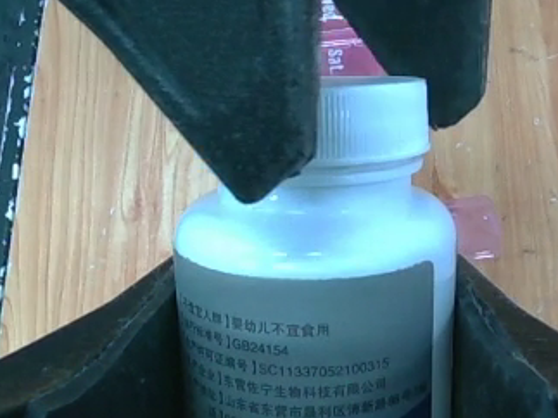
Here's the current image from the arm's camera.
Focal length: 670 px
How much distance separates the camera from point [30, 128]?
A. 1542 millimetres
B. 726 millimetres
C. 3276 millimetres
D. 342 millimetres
D.
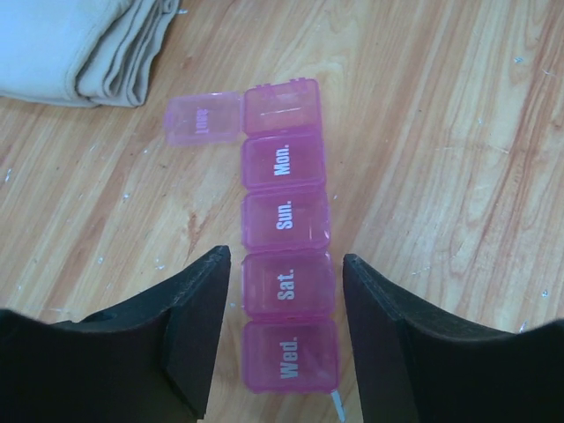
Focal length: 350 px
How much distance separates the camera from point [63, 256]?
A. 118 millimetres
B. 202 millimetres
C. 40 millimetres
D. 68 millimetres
B.
